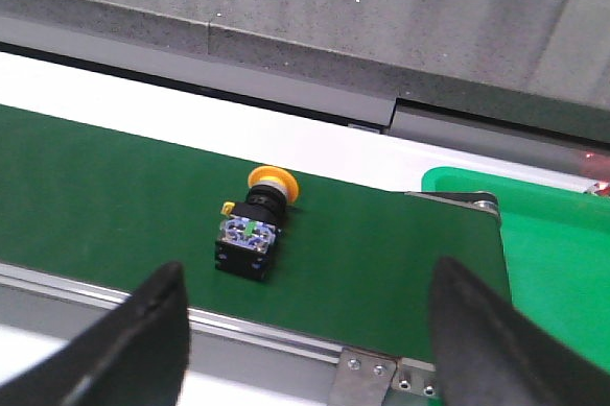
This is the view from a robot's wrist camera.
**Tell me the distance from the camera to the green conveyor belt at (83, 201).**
36.4 cm

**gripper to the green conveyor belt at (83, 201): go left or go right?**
left

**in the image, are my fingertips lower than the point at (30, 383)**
no

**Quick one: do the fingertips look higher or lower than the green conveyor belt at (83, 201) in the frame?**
lower

